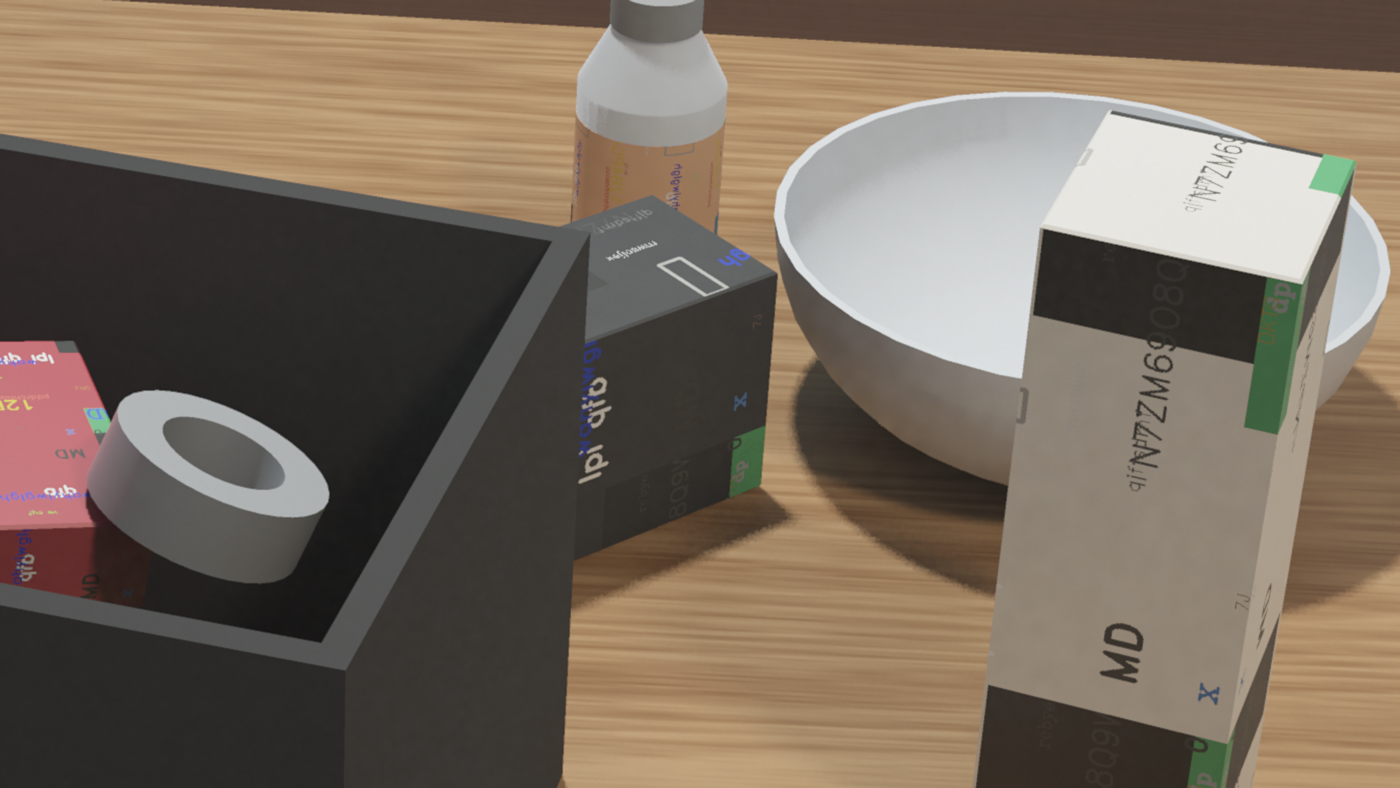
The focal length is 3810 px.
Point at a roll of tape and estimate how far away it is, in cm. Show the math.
Position in the image: (207, 487)
Opposite edges: (104, 436), (309, 538)
Apparent span = sqrt((309 - 104)**2 + (538 - 436)**2) = 229 px
Actual span ~ 5.4 cm
Distance = focal length * actual span / apparent span = 3810 * 5.4 / 229 = 89.8 cm
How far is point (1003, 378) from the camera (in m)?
1.111
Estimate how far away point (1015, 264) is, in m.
1.273
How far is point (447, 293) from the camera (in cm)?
96.9
